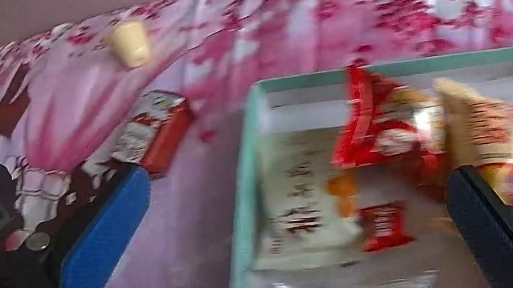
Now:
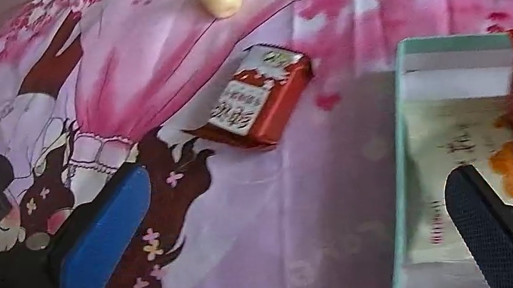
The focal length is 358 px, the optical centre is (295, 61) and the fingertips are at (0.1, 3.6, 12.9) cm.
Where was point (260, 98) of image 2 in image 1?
[149, 136]
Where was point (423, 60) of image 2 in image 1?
[285, 97]
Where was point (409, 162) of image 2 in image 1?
[259, 185]
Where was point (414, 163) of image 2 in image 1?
[262, 186]
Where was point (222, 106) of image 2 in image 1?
[122, 143]
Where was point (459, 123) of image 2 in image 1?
[307, 151]
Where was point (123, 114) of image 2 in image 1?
[60, 151]
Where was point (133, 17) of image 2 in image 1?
[68, 68]
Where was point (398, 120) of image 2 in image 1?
[245, 152]
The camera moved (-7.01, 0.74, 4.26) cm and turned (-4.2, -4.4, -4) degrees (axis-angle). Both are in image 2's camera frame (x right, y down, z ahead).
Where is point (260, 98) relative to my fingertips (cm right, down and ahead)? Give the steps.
Match in image 1: (149, 136)
Lens distortion: too large to triangulate
Depth by eye ≈ 21.0 cm
Right of the camera = (x - centre x) × depth / focal length = (260 - 295) × 21.0 / 358 = -2.1 cm
Down from the camera = (y - centre y) × depth / focal length = (98 - 61) × 21.0 / 358 = 2.2 cm
Offset = (right, down, depth) - fingertips = (-2.1, 2.2, 21.0) - (0.1, 3.6, 12.9) = (-2.2, -1.4, 8.1) cm
Between the fingers? no
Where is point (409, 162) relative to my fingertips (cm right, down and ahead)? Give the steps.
Match in image 1: (259, 185)
Lens distortion: too large to triangulate
Depth by eye ≈ 17.4 cm
Right of the camera ≈ 6.0 cm
Down from the camera ≈ 5.2 cm
Offset = (right, down, depth) - fingertips = (6.0, 5.2, 17.4) - (0.1, 3.6, 12.9) = (5.9, 1.6, 4.5) cm
Between the fingers? no
